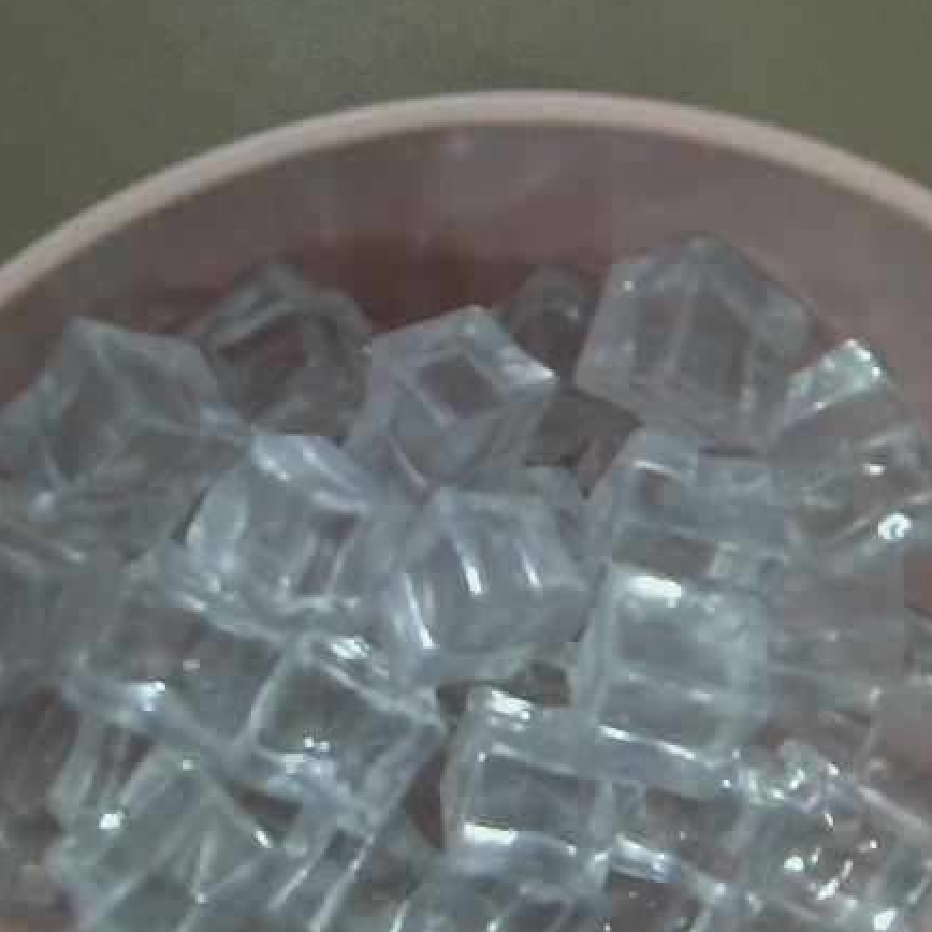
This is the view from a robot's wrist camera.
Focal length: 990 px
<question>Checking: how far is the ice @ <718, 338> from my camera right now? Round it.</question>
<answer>The ice @ <718, 338> is at a depth of 0.15 meters.</answer>
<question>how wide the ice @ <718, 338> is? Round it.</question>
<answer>The span of the ice @ <718, 338> from edge to edge is 0.03 meters.</answer>
